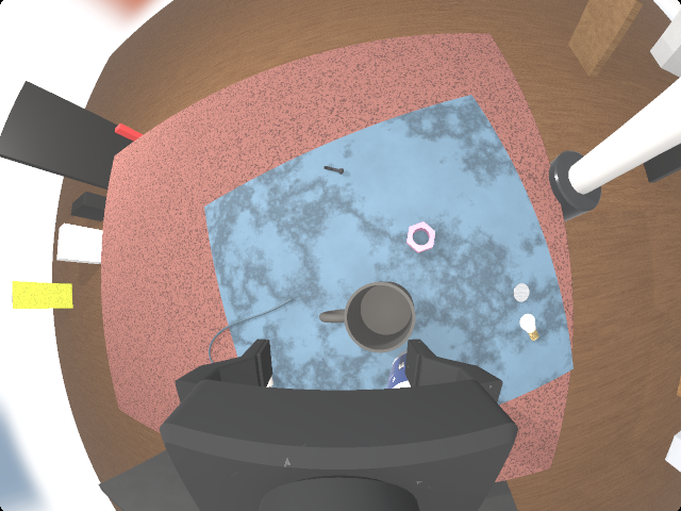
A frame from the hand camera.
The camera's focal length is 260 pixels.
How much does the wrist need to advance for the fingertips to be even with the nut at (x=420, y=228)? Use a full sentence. In the pointing direction, the distance still to close between the jaws and the nut at (x=420, y=228) is 163 millimetres.
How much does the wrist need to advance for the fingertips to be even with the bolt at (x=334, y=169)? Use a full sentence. In the pointing direction, the distance still to close between the jaws and the bolt at (x=334, y=169) is 215 millimetres.
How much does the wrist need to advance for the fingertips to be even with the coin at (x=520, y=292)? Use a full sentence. In the pointing direction, the distance still to close between the jaws and the coin at (x=520, y=292) is 126 millimetres.
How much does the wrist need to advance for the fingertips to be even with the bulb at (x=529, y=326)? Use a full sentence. In the pointing direction, the distance still to close between the jaws and the bulb at (x=529, y=326) is 100 millimetres.
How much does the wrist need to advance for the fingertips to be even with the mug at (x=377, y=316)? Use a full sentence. In the pointing direction, the distance still to close between the jaws and the mug at (x=377, y=316) is 168 millimetres.
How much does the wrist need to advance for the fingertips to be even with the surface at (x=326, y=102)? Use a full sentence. In the pointing direction, the distance still to close between the jaws and the surface at (x=326, y=102) is 248 millimetres.
